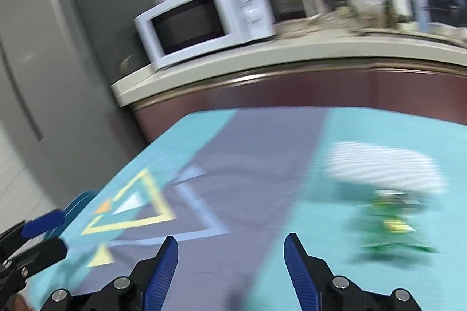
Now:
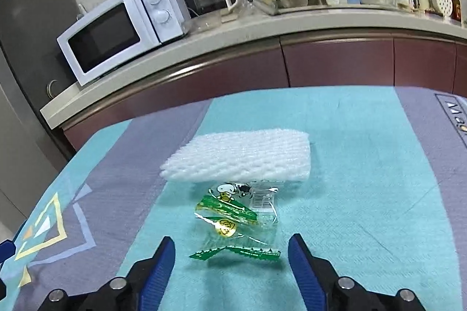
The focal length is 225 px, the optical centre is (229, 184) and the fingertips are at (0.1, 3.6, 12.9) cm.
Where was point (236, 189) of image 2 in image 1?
[394, 195]
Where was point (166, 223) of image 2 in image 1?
[318, 218]
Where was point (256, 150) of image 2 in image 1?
[406, 165]
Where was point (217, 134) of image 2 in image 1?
[359, 144]
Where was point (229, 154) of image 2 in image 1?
[384, 164]
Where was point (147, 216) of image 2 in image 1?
[290, 209]
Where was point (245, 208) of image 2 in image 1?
[394, 213]
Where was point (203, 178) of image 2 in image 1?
[365, 181]
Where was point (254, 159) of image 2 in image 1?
[407, 173]
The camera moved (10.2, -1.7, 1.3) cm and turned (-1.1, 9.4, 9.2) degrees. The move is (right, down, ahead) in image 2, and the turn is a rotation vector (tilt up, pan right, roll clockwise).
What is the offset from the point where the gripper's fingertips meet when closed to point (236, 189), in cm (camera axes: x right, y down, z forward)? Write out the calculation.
Match in image 1: (394, 195)
Lens distortion: too large to triangulate
Estimated depth ≈ 15.5 cm
Right of the camera = (x - centre x) * depth / focal length = (236 - 229) * 15.5 / 225 = 0.5 cm
Down from the camera = (y - centre y) * depth / focal length = (189 - 184) * 15.5 / 225 = 0.3 cm
From the fingertips = (right, down, depth) - fingertips = (0.5, 0.3, 15.5) - (0.1, 3.6, 12.9) = (0.4, -3.3, 2.6) cm
Is that point where the fingertips would close? no
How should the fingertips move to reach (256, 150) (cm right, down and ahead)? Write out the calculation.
Match in image 1: (406, 165)
Lens distortion: too large to triangulate
Estimated depth ≈ 16.6 cm
Right of the camera = (x - centre x) * depth / focal length = (256 - 229) * 16.6 / 225 = 2.0 cm
Down from the camera = (y - centre y) * depth / focal length = (150 - 184) * 16.6 / 225 = -2.5 cm
From the fingertips = (right, down, depth) - fingertips = (2.0, -2.5, 16.6) - (0.1, 3.6, 12.9) = (1.9, -6.1, 3.7) cm
Is that point where the fingertips would close? no
